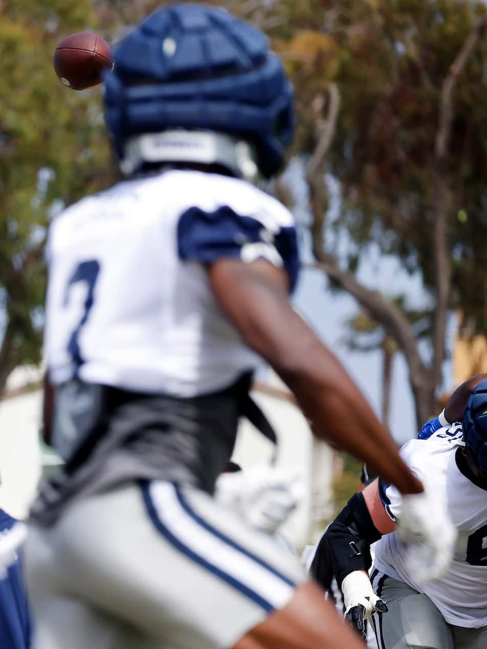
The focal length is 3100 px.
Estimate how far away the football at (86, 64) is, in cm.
1113.3
